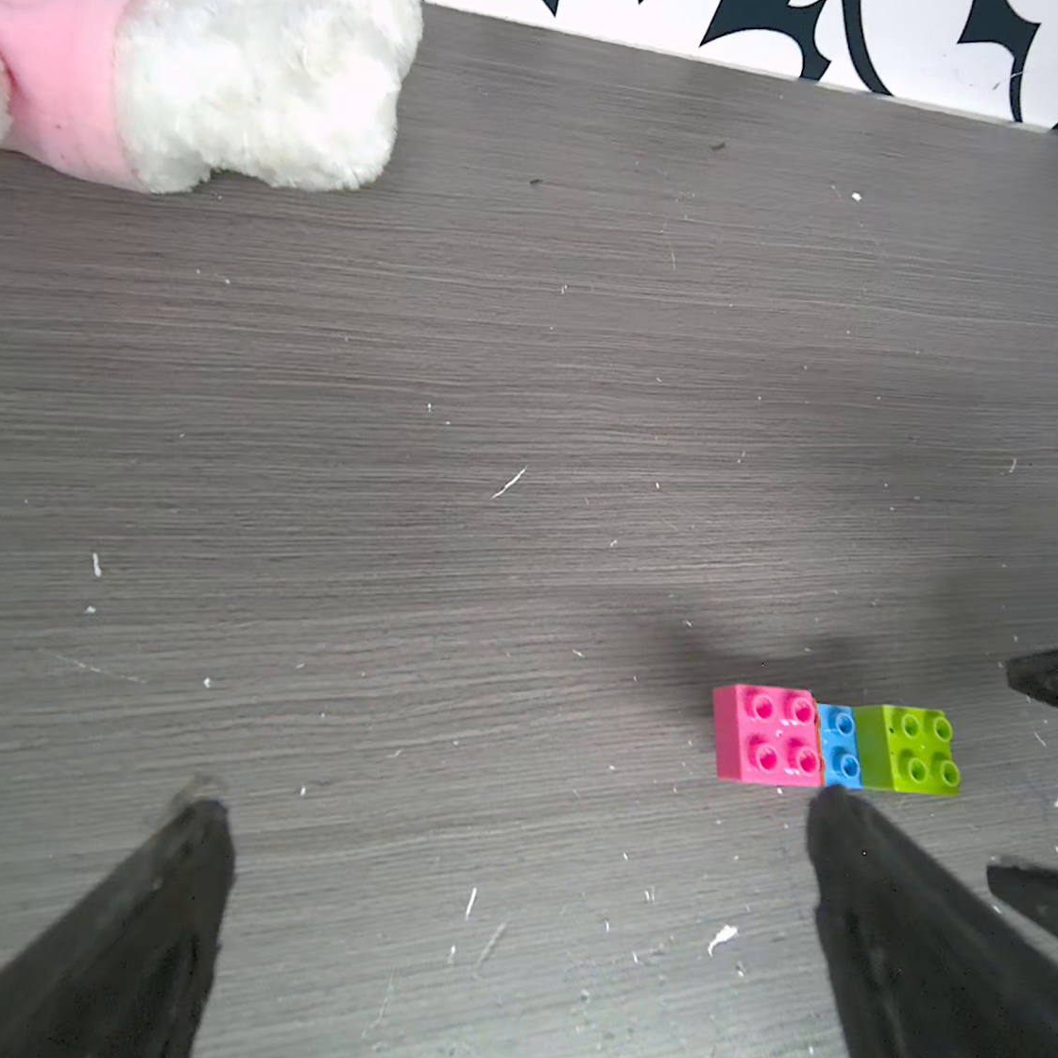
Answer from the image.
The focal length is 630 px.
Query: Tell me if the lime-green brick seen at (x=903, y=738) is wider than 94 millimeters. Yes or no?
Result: No
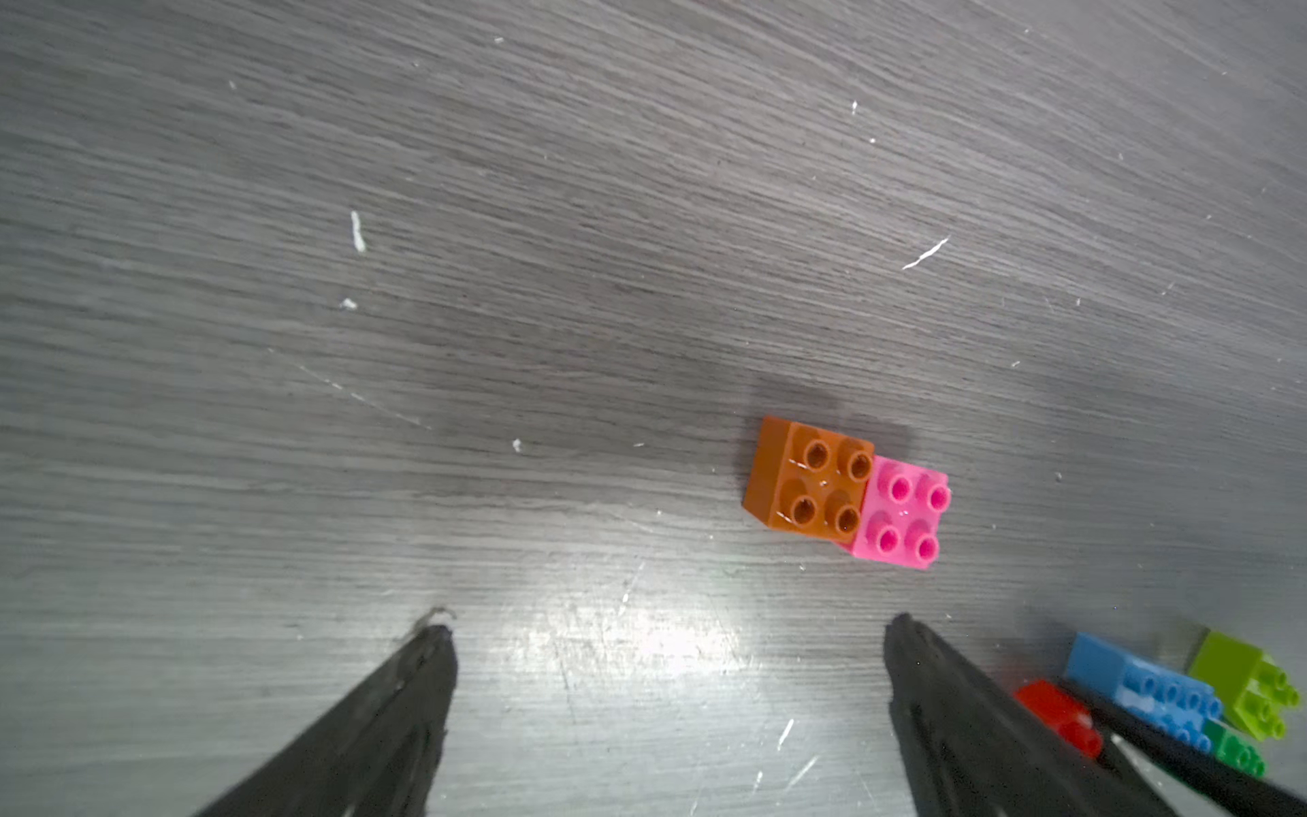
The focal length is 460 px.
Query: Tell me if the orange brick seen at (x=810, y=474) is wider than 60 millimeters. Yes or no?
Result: No
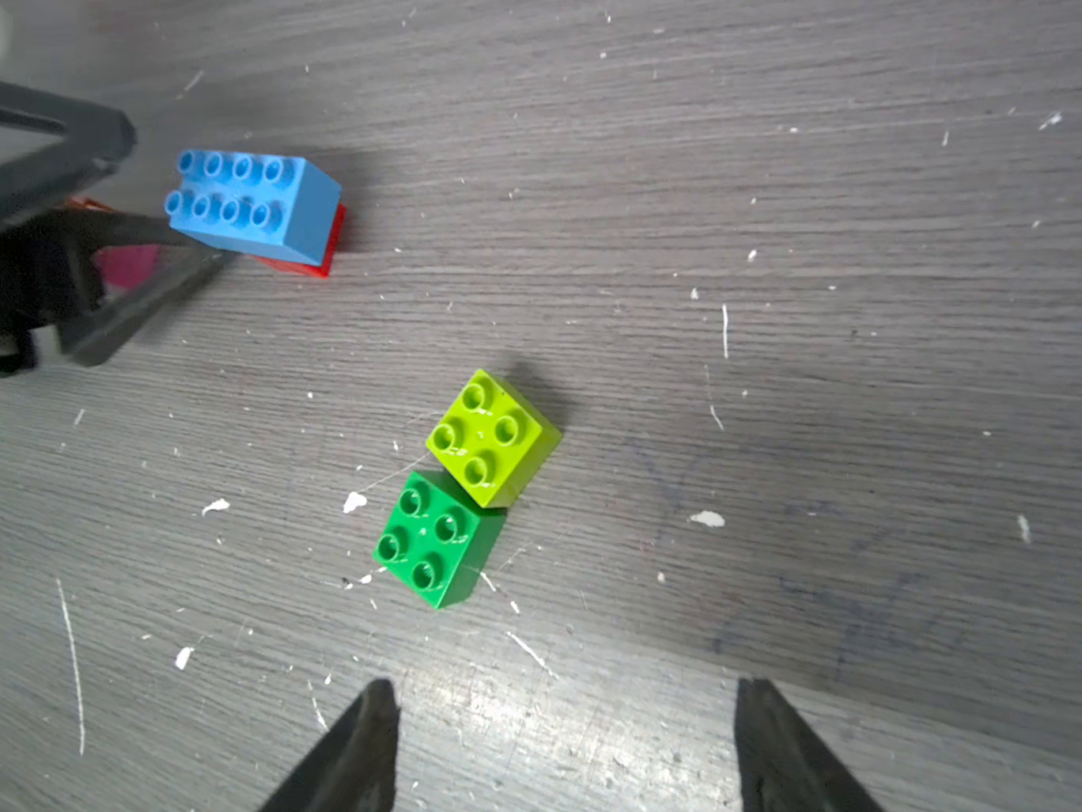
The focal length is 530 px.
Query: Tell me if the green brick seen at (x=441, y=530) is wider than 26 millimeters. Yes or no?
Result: Yes
